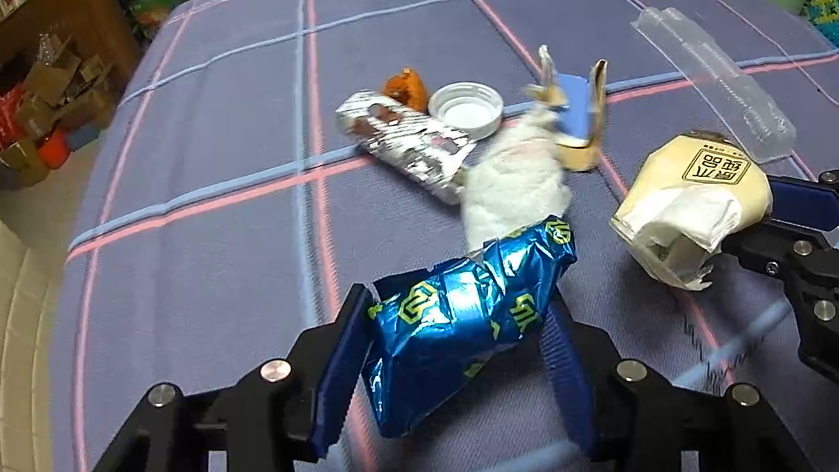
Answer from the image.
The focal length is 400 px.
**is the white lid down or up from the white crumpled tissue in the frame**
up

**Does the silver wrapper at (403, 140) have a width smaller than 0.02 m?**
No.

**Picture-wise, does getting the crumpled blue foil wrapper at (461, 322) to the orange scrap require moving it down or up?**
up

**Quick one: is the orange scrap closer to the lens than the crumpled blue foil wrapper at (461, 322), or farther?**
farther

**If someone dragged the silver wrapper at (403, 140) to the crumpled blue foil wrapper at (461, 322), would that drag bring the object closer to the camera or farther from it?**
closer

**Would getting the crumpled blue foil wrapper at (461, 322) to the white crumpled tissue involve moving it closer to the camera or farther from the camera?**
farther

